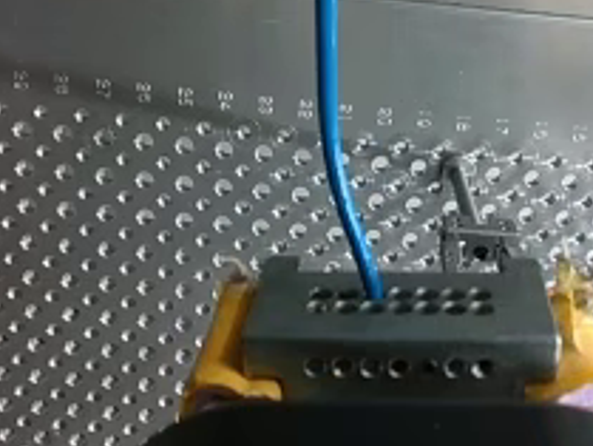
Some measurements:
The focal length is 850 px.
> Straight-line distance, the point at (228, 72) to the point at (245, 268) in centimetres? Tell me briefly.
The Euclidean distance from the point at (228, 72) to the point at (245, 268) measures 10.4 centimeters.
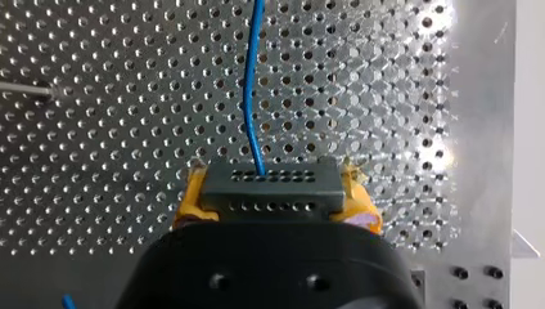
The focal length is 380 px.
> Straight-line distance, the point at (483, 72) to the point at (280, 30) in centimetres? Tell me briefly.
The Euclidean distance from the point at (483, 72) to the point at (280, 30) measures 18.0 centimeters.
